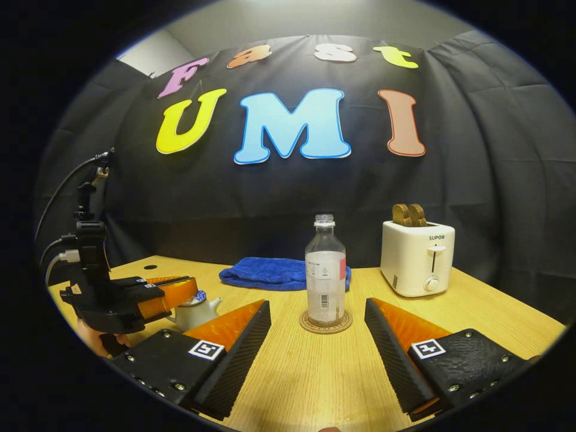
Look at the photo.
- Give me the range from the camera to the white toaster. Roughly is fine.
- 0.28 m
